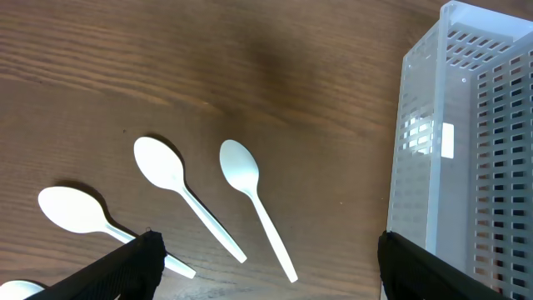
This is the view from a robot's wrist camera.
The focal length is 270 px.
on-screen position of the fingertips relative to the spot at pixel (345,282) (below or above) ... Above.
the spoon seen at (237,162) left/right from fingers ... 3.4 cm to the left.
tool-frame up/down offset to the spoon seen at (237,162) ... 7.3 cm down.
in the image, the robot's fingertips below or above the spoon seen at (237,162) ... Below.
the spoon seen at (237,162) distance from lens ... 30.2 cm.
